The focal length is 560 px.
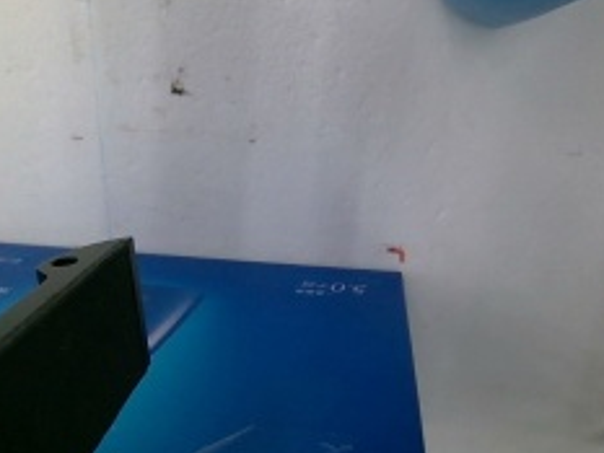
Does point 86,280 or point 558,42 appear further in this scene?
point 558,42

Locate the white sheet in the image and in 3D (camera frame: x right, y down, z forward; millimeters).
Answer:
(535, 324), at (126, 53, 291)

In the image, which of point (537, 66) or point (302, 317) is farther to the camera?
point (537, 66)

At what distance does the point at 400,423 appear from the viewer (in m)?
0.169

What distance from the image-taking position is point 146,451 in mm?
155

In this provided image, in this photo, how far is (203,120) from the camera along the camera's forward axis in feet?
0.926

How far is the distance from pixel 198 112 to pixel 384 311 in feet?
0.433

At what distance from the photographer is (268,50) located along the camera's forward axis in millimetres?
270

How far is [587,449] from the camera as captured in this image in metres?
0.309

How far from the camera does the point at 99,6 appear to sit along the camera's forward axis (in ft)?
0.897

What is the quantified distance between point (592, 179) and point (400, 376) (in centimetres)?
15.2

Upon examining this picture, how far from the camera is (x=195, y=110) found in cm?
28.1

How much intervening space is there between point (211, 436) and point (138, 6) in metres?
0.201

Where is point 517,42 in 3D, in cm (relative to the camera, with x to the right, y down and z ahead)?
(10.0, -8.6, 25.5)

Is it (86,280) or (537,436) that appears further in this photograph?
(537,436)

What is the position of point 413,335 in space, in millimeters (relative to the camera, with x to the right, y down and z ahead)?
(61, 59, 300)

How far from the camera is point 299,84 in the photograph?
0.272 metres

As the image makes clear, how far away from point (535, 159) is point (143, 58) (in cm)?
19.5
